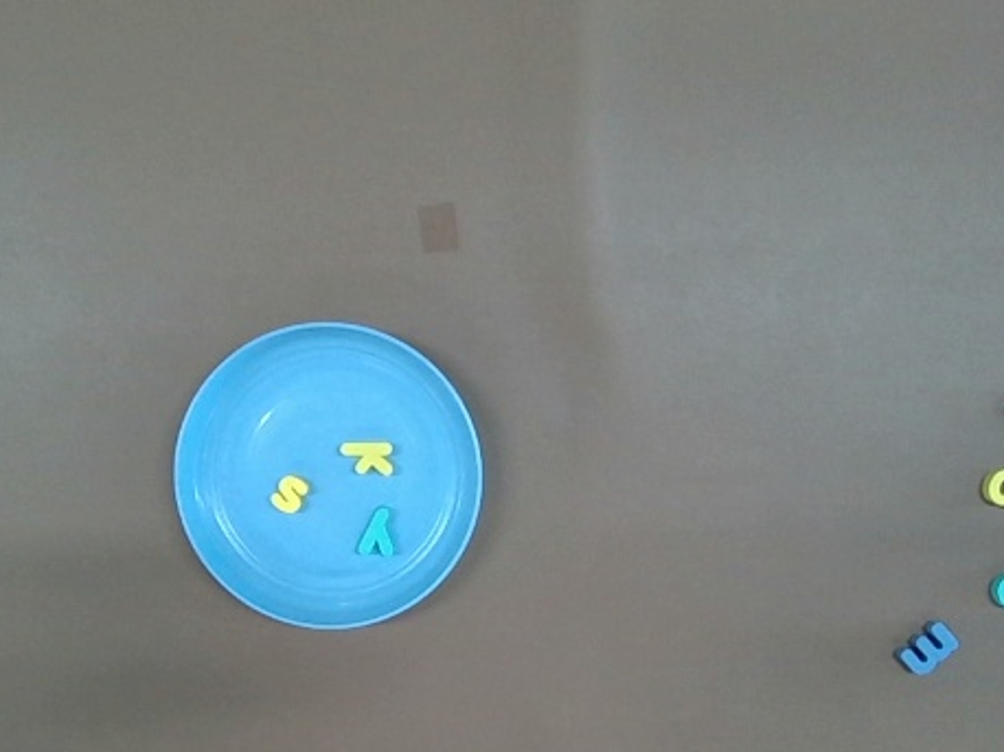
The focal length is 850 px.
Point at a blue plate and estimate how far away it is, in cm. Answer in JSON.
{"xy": [327, 463], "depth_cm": 56.5}
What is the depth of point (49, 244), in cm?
55.2
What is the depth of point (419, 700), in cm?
59.3
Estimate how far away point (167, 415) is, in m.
0.57
